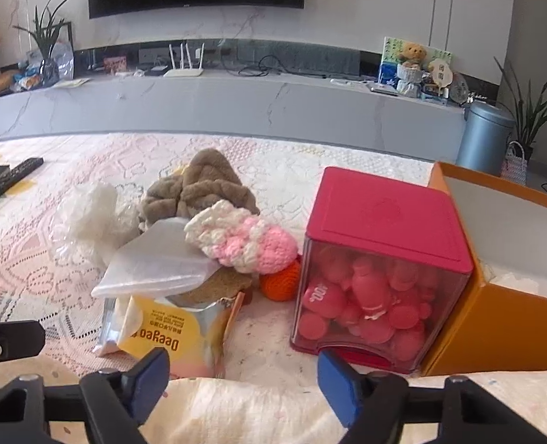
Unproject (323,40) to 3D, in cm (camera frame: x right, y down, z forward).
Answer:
(27.6, -97.9, 176.6)

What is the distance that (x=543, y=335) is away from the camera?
0.21 meters

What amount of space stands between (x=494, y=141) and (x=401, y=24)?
772 millimetres

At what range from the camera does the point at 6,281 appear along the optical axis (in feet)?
1.07

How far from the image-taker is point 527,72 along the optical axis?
5.326 feet

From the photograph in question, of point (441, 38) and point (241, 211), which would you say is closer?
point (241, 211)

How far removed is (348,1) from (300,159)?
150.2cm

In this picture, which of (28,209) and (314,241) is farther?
(28,209)

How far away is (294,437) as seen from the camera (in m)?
0.16

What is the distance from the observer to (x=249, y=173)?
0.55 metres

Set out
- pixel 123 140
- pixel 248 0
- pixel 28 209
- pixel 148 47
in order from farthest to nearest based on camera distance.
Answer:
pixel 148 47 > pixel 248 0 > pixel 123 140 > pixel 28 209

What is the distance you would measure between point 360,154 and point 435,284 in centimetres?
47.5

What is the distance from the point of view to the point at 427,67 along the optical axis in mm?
1705

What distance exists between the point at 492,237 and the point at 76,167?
652 millimetres

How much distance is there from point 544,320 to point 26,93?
247.8cm

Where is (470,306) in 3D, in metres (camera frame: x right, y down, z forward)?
(0.133, 0.052, 0.213)

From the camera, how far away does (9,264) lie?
35.1cm

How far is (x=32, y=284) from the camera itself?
0.33 metres

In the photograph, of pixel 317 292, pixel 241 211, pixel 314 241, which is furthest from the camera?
pixel 241 211

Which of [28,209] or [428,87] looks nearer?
[28,209]

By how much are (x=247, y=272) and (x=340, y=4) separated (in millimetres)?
1832

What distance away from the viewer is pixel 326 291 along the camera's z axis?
257 mm

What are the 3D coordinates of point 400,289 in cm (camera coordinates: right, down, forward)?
(8.8, 4.5, 23.8)
